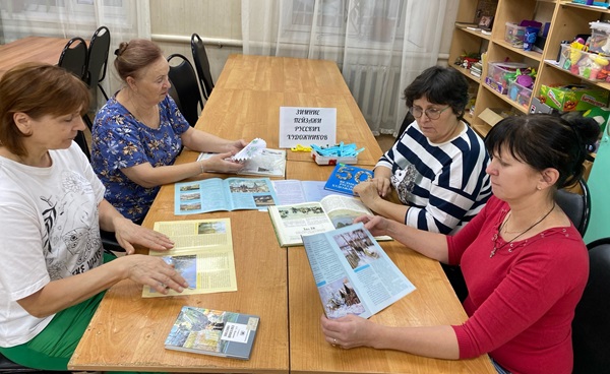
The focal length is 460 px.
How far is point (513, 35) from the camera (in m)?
3.143
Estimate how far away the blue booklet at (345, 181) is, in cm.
181.1
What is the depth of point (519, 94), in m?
3.031
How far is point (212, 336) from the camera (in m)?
1.017
